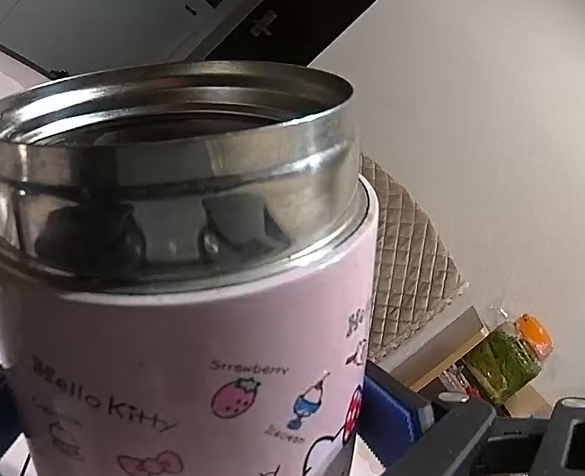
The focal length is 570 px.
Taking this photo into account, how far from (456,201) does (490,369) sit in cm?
40.9

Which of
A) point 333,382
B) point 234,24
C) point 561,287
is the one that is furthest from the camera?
point 234,24

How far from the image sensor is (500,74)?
129.6cm

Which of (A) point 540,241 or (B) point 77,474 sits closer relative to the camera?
(B) point 77,474

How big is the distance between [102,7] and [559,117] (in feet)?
6.231

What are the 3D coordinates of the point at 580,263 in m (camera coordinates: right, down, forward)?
(0.699, 0.061, 1.245)

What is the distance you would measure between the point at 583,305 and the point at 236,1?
2380 millimetres

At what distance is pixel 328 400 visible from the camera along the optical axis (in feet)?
0.318

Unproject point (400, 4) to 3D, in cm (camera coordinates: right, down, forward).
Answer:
(29.3, -58.8, 135.4)

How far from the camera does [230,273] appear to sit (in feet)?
0.254

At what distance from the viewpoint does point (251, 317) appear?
0.260 ft

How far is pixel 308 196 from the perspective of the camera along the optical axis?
0.263 feet

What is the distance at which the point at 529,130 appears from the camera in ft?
4.198

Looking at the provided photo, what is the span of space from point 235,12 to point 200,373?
3.091 metres

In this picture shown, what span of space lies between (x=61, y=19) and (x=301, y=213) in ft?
7.947

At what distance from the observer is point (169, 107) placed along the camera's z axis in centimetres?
11.0

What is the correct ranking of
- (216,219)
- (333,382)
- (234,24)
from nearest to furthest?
(216,219) → (333,382) → (234,24)

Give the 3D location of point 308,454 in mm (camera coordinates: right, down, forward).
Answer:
(4, 39, 98)

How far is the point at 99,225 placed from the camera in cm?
7.3

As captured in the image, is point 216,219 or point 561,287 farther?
point 561,287

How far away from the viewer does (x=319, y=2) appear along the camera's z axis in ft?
9.307

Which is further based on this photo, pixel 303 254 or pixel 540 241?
pixel 540 241

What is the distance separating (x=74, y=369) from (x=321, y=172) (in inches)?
1.88
